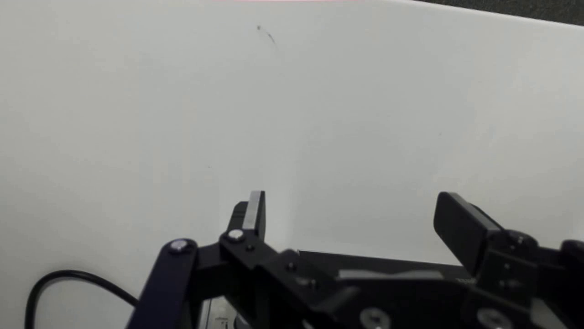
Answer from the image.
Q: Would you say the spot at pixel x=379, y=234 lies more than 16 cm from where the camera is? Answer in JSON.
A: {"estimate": true}
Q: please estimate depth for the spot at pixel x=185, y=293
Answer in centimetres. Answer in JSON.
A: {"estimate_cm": 8.6}
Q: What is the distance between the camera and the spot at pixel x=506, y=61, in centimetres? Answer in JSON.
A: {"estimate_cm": 30.4}
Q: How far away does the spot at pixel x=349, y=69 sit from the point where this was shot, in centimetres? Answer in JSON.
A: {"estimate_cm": 28.6}
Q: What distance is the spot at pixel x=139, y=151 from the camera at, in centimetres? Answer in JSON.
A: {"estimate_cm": 28.3}
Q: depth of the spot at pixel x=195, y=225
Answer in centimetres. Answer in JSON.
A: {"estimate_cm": 31.0}
